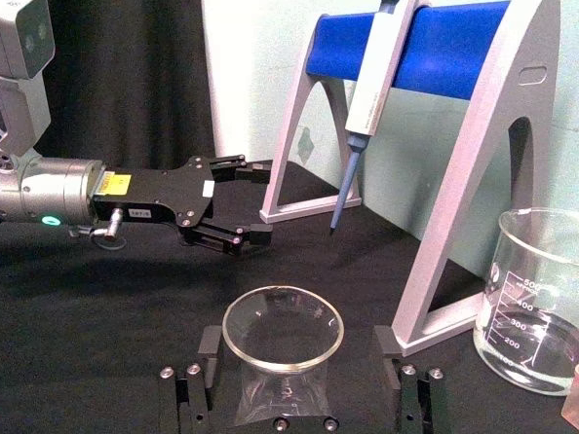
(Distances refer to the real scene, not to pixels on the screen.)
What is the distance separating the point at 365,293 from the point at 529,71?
245 millimetres

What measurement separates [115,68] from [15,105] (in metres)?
0.70

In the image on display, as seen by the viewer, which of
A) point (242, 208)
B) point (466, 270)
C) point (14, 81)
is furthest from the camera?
point (242, 208)

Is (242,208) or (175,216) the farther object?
(242,208)

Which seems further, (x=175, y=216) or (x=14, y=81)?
(x=175, y=216)

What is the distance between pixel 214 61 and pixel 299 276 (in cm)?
71.7

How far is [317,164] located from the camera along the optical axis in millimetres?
748

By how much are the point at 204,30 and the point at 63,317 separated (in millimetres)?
775

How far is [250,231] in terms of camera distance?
1.005 ft

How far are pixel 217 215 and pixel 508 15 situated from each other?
424mm

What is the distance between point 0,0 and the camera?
20.8cm

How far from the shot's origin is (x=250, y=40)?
0.91 meters

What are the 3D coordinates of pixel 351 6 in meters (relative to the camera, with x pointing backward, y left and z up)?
(-0.555, -0.090, 0.307)

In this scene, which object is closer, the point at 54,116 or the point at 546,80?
the point at 546,80

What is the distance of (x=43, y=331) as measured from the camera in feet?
1.13

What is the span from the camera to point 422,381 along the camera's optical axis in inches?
5.30

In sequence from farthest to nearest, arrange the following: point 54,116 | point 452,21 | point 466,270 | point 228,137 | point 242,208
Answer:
point 228,137, point 54,116, point 242,208, point 466,270, point 452,21

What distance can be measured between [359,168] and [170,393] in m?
0.53

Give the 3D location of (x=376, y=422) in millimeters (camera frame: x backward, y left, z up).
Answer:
(-268, -61, -144)

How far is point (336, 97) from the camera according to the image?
1.727ft

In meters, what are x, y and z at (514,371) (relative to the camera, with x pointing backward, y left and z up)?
(-0.295, -0.172, -0.118)

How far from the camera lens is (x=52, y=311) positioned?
0.37 m

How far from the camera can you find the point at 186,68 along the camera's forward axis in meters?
0.93
